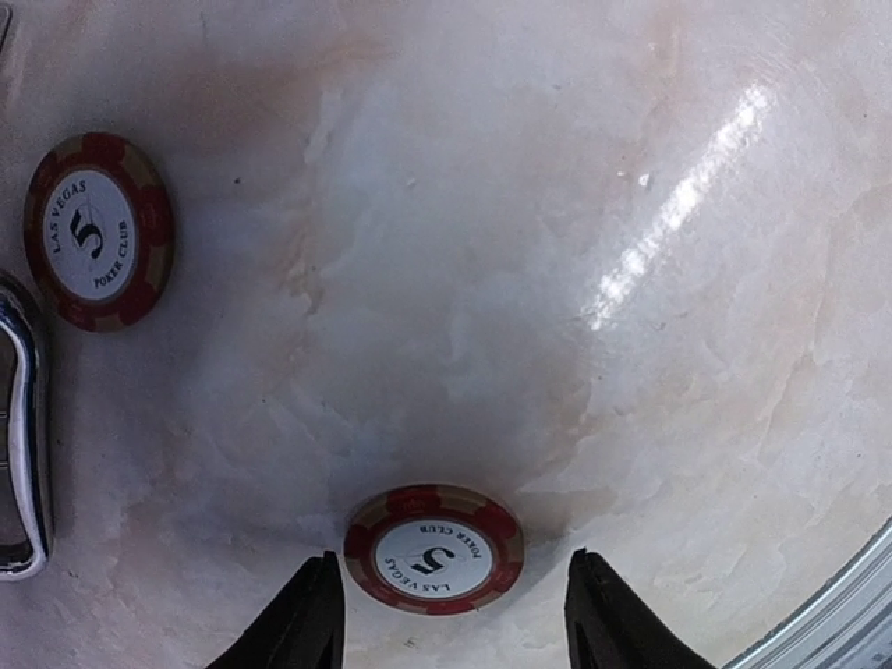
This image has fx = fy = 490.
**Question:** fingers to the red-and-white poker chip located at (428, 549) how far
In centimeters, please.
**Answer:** 0.9 cm.

